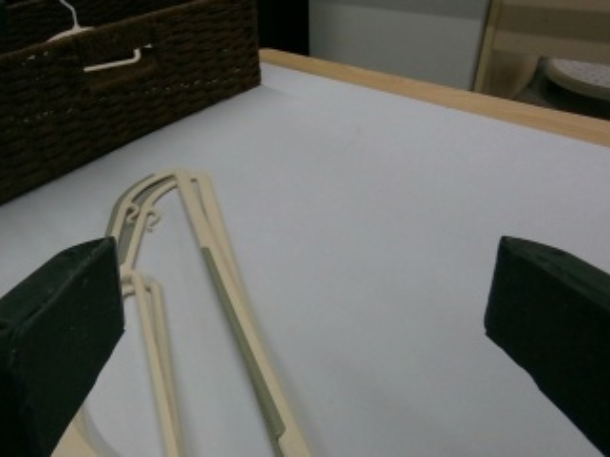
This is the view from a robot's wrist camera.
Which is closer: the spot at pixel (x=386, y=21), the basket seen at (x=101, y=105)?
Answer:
The basket seen at (x=101, y=105).
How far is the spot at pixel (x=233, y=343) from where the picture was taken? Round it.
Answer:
25 cm.
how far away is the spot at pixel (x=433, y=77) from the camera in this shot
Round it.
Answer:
152 cm.
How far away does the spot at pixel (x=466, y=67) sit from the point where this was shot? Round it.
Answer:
145 cm.
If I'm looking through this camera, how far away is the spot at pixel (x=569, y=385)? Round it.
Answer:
8 cm.
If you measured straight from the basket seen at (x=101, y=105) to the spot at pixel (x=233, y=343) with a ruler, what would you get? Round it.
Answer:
30 cm.
